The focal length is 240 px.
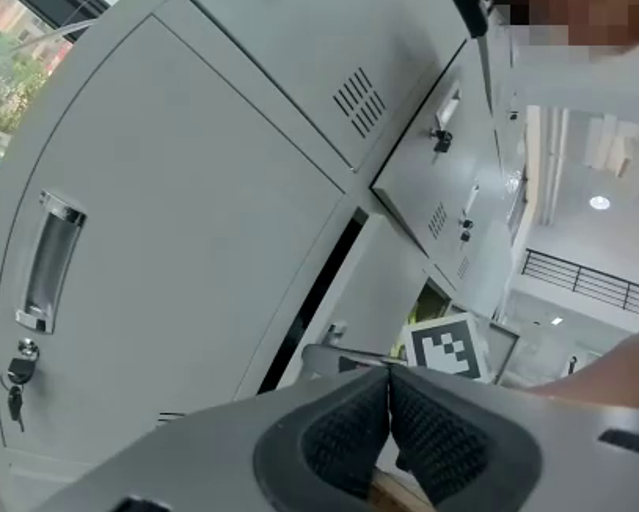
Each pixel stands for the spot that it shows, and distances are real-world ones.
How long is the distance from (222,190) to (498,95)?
28.93 inches

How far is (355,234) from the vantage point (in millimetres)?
333

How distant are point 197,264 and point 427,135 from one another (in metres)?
0.361

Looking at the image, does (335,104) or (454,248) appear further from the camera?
(454,248)

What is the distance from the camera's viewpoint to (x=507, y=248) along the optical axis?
78.9cm

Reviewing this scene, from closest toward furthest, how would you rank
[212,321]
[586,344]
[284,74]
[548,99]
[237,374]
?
[284,74] → [212,321] → [237,374] → [548,99] → [586,344]

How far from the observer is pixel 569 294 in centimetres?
379.0

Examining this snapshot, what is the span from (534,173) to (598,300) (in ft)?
12.263

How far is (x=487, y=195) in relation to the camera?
0.603 metres

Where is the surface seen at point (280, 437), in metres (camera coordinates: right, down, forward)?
(-0.014, 0.052, 0.061)

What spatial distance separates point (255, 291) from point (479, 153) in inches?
23.60

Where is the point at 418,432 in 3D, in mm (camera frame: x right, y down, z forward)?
(36, 73, 77)

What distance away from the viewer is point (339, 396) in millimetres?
81

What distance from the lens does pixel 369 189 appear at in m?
0.316

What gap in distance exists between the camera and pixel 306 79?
0.217 metres

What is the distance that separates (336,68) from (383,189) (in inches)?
6.33

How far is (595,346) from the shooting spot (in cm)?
305.6

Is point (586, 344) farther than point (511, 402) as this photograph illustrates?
Yes

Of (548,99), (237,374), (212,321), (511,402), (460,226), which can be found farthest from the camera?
(548,99)

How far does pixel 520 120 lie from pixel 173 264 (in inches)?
45.63

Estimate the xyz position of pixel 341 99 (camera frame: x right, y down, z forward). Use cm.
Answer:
(1.7, -18.0, 24.7)

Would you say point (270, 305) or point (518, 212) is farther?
point (518, 212)

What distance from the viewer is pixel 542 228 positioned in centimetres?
441.7
